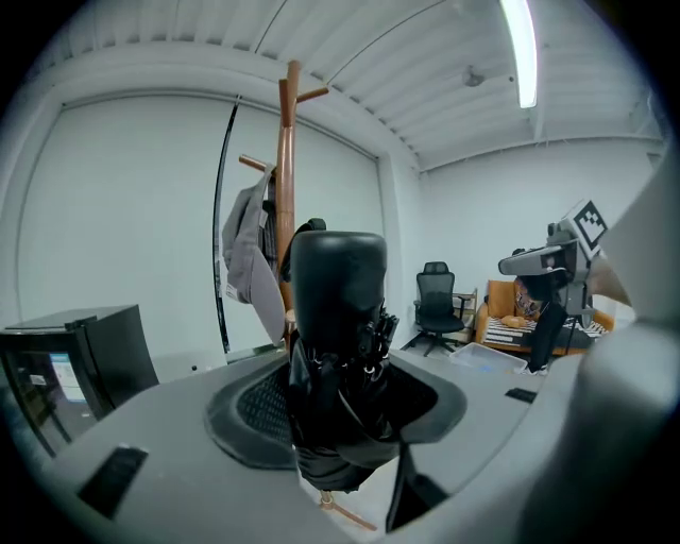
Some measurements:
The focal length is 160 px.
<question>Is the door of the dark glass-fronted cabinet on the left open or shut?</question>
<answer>Shut</answer>
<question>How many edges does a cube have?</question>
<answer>Twelve</answer>
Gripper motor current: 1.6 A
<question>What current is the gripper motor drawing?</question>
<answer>The gripper motor is drawing 1.6 A.</answer>
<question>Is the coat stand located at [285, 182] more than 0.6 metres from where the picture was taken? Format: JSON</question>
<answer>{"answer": false}</answer>
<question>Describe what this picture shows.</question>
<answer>A fisheye view of a white room with a wooden coat rack holding clothes, a black padded object in the centre, a dark glass-fronted cabinet on the left, and an office chair and an orange seat in the background.</answer>
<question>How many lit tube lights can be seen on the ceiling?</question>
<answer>One</answer>
